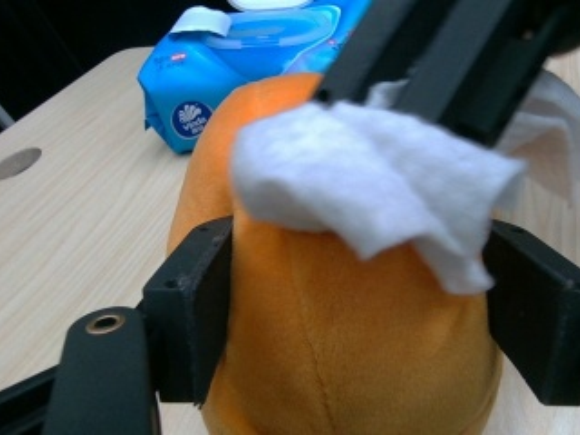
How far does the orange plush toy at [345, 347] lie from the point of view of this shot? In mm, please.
The depth is 72mm.
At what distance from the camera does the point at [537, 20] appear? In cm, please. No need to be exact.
It's about 6cm away.
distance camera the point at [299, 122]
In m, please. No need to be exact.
That's 0.06m.
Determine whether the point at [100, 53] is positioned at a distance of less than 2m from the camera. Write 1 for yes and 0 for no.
1
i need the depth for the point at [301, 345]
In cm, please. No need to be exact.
It's about 7cm away.
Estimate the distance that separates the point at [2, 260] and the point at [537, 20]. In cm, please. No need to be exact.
About 34cm.
